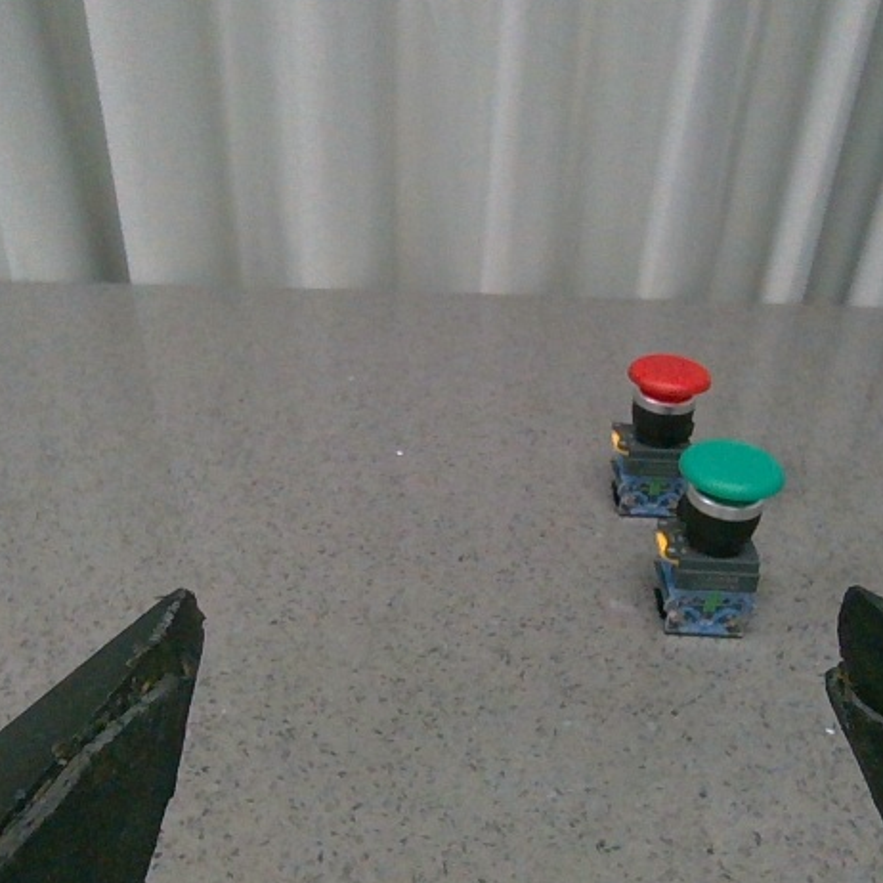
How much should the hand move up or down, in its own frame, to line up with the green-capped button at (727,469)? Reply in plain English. It's 7.5 cm down in the gripper's frame.
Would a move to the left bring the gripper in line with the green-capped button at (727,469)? No
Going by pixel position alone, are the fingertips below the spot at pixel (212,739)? No.
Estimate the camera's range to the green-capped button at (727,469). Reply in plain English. Approximately 27.1 cm.
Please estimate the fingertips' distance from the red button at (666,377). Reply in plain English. Distance is 27.3 cm.
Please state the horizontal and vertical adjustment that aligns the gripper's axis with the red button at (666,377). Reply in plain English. The gripper should go 9.6 cm right and 8.1 cm down.
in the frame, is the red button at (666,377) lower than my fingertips No.
